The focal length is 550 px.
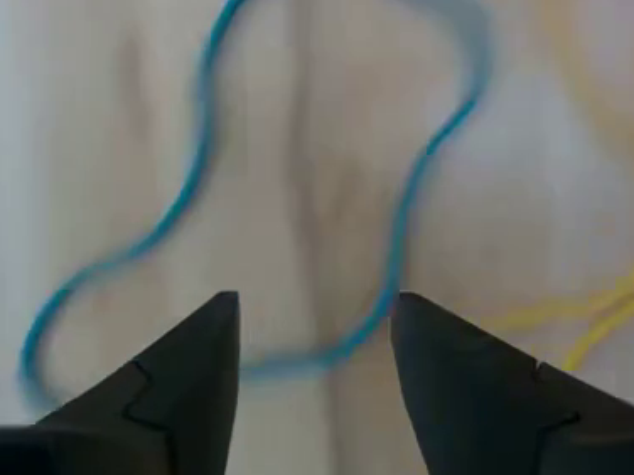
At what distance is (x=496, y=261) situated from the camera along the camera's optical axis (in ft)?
0.43

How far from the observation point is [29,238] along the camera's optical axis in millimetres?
131

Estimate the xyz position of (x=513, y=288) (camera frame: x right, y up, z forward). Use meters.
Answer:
(0.046, -0.012, 0.133)

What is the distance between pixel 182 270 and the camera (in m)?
0.13

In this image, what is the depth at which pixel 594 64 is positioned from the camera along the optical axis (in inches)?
5.00

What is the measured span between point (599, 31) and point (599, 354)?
0.244ft

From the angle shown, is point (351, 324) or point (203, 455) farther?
point (351, 324)

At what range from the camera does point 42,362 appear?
13.5 centimetres

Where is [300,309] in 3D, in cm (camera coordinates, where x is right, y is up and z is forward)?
(-0.4, -1.7, 13.3)

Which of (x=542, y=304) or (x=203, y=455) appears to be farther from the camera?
(x=542, y=304)

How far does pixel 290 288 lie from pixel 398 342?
36mm

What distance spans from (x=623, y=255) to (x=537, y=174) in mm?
27

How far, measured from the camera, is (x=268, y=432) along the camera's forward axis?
13.6cm

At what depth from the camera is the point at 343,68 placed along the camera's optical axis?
0.418 feet

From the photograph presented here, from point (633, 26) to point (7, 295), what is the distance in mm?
162

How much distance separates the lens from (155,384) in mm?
66

